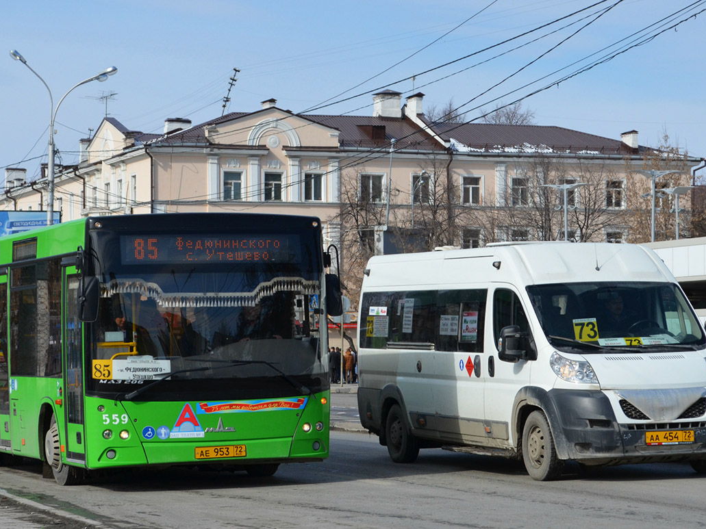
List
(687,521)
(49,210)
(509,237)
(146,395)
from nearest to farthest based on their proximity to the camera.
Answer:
1. (687,521)
2. (146,395)
3. (49,210)
4. (509,237)

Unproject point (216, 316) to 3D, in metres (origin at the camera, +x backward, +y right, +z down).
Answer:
(-11.80, -1.36, 0.52)

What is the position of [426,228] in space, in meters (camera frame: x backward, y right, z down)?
(-58.28, 3.61, -1.75)

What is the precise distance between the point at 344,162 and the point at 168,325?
171ft

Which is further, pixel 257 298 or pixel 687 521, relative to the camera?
pixel 257 298

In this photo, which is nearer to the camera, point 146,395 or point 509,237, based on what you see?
point 146,395

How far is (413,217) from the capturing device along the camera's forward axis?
6046 cm

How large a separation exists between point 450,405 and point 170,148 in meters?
47.8

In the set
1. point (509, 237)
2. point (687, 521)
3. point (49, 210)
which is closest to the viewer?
point (687, 521)

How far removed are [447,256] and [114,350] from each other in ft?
15.4

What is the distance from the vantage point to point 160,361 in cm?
1167

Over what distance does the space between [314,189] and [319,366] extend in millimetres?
51325

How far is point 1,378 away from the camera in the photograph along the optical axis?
1441 cm

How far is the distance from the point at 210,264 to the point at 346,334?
49332 mm

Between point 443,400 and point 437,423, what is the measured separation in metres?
0.33

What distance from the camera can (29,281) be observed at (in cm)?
1357

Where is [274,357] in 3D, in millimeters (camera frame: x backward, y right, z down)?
(-12075, -798, 952)

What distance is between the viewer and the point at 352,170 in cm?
6369

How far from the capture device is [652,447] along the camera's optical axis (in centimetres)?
1159

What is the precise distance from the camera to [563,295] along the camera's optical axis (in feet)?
41.1

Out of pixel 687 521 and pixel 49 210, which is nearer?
pixel 687 521

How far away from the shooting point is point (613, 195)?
6423cm

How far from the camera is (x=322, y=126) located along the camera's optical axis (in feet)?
206
